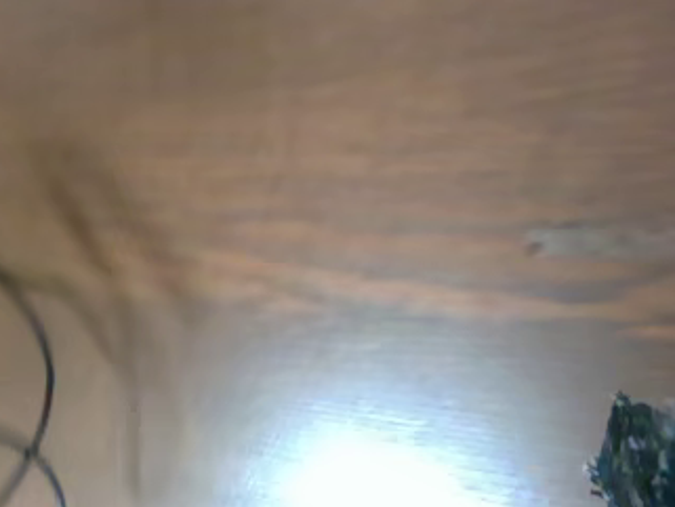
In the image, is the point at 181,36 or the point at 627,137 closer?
the point at 627,137

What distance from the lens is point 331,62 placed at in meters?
0.386

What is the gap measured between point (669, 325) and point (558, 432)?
74 millimetres

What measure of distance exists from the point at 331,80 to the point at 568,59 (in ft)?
0.400

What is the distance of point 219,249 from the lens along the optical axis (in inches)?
16.34

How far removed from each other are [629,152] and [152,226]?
0.891 ft

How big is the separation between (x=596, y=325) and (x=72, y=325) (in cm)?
32.4

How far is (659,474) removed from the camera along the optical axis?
84mm

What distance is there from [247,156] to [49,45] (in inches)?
6.83

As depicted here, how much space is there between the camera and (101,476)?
45.4cm

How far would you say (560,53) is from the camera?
35.0 cm

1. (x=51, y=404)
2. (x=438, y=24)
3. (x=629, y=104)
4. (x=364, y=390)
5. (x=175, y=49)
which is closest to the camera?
(x=629, y=104)

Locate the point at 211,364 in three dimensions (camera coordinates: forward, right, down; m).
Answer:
(0.421, -0.080, 0.070)

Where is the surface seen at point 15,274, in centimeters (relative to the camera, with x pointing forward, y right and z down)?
(46.7, -23.3, 1.6)

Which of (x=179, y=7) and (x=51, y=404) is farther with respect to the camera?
(x=51, y=404)

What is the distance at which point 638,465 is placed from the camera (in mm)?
87

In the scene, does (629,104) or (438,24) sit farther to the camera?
(438,24)

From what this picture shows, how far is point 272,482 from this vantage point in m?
0.413

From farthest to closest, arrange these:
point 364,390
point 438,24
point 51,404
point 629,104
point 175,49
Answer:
point 51,404 → point 175,49 → point 364,390 → point 438,24 → point 629,104

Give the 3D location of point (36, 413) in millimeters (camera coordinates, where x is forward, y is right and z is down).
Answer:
(469, -217, 116)

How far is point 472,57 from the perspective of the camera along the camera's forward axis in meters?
0.363

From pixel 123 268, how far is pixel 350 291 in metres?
0.156

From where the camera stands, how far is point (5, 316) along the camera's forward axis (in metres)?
0.473
